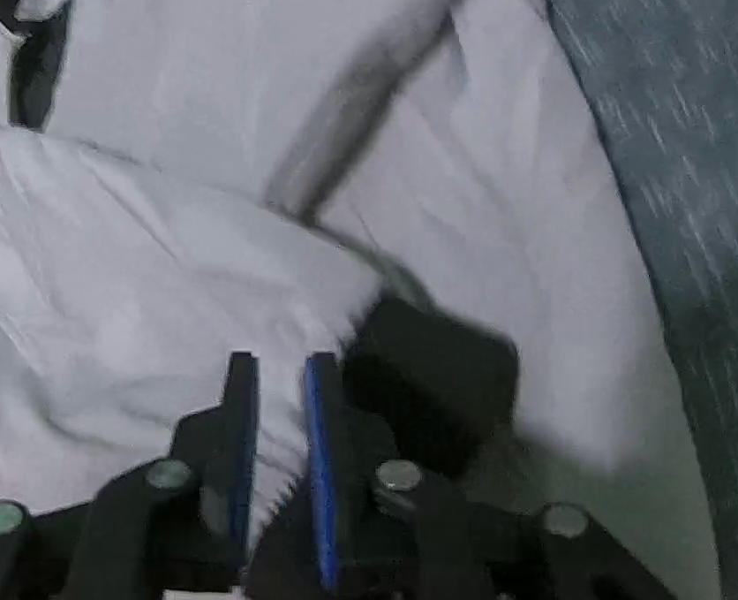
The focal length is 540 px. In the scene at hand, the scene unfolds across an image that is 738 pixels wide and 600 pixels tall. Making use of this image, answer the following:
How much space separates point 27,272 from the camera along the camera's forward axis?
22.7 cm

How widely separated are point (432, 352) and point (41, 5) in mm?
399

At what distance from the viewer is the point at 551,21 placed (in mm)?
171

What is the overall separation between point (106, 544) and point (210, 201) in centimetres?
14.0

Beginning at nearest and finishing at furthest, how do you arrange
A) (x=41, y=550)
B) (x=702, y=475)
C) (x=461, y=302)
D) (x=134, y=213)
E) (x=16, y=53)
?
(x=41, y=550)
(x=702, y=475)
(x=461, y=302)
(x=134, y=213)
(x=16, y=53)

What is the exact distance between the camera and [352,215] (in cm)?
17.9

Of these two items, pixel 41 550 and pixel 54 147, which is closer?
pixel 41 550

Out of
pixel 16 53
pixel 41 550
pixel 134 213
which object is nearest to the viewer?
pixel 41 550

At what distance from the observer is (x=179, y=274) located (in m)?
0.186

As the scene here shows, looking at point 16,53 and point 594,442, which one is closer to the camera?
point 594,442

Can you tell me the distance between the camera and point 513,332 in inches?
5.92

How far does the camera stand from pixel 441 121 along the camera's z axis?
0.172 m

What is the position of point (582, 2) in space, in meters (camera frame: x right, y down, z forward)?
(0.082, -0.103, 0.167)

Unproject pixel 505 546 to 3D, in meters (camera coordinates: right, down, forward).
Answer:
(0.021, 0.037, 0.074)

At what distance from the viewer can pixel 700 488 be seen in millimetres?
120

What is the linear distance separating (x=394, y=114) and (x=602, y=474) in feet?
0.428

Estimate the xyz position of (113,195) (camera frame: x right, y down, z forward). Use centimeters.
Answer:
(-10.5, -4.2, 20.6)

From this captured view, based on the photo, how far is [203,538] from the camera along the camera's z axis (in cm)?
7.3

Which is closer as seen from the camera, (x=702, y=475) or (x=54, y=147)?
(x=702, y=475)

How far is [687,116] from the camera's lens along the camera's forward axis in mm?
145

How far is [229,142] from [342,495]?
148mm

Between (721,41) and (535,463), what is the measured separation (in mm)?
147

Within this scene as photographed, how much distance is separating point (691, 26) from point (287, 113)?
0.150 m
